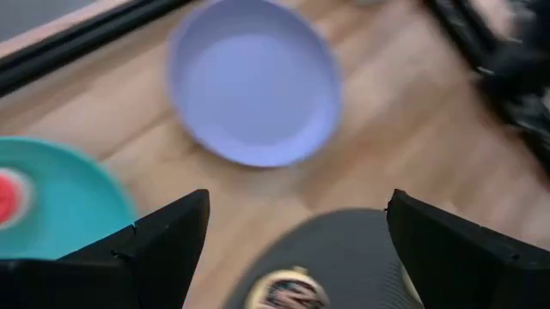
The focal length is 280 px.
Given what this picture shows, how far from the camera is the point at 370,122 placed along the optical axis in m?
0.376

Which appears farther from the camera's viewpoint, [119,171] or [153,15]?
[153,15]

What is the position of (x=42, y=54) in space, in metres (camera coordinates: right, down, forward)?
(-0.218, -0.096, 0.256)

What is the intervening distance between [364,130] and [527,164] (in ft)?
1.058

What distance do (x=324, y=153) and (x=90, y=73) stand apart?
26.5cm

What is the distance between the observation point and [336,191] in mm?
339

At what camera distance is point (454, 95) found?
0.437 m

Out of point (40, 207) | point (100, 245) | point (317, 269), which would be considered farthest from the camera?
point (317, 269)

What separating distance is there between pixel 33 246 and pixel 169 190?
0.374 feet

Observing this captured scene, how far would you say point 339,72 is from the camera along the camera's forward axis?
37.4 cm

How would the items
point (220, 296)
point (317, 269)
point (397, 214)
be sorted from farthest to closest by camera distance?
1. point (317, 269)
2. point (220, 296)
3. point (397, 214)

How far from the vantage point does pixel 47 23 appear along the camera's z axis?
0.260 m

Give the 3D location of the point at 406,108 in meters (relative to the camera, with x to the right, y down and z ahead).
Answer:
(0.186, -0.070, 0.400)

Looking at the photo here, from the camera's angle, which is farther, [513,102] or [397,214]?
[513,102]

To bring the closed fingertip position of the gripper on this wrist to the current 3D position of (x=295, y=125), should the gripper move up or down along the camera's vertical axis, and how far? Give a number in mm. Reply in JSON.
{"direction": "up", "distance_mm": 56}

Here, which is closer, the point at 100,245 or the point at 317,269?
the point at 100,245

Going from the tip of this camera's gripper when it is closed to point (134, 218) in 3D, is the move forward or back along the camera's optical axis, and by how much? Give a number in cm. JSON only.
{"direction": "forward", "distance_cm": 13.9}

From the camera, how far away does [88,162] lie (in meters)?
0.245

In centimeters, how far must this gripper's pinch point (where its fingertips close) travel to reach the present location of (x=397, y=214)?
3.4

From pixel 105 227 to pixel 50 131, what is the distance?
0.335ft

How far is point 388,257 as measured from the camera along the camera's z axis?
1.126ft

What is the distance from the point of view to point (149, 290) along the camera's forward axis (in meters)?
0.065

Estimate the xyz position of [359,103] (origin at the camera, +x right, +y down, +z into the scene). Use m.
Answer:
(0.112, -0.072, 0.376)

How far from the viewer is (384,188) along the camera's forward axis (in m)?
0.362

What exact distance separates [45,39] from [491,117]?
0.605 meters

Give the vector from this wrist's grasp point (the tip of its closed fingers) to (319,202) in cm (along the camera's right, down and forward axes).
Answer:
(4.0, 3.4, 21.9)

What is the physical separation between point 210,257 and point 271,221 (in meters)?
0.073
